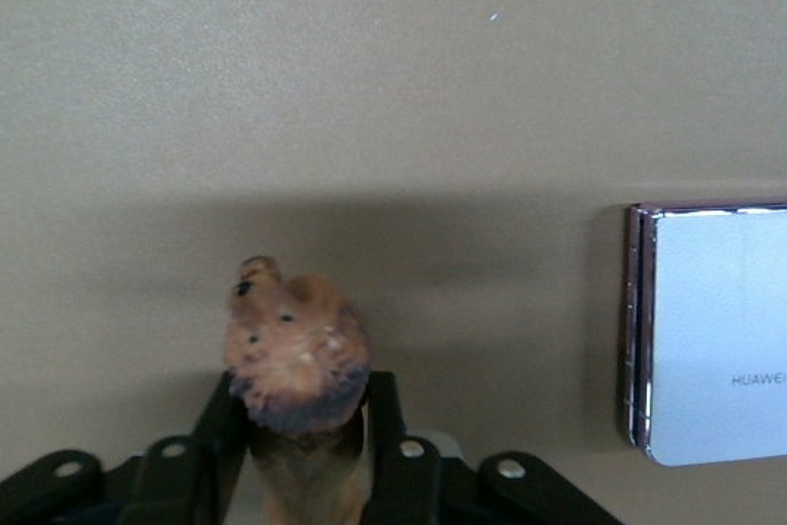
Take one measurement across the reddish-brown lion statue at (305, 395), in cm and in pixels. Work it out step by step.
Actual size ~ 2.9 cm
Edges: (234, 395), (364, 395)
Apparent size = 364 - 234 = 130 px
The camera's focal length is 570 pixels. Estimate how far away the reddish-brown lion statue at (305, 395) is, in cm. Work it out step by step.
Distance = focal length * actual size / apparent size = 570 * 2.9 / 130 = 12.7 cm
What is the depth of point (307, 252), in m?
0.18
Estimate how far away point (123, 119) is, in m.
0.18
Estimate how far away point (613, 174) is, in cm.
18.8
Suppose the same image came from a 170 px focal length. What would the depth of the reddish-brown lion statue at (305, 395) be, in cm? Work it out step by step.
Distance = focal length * actual size / apparent size = 170 * 2.9 / 130 = 3.8 cm
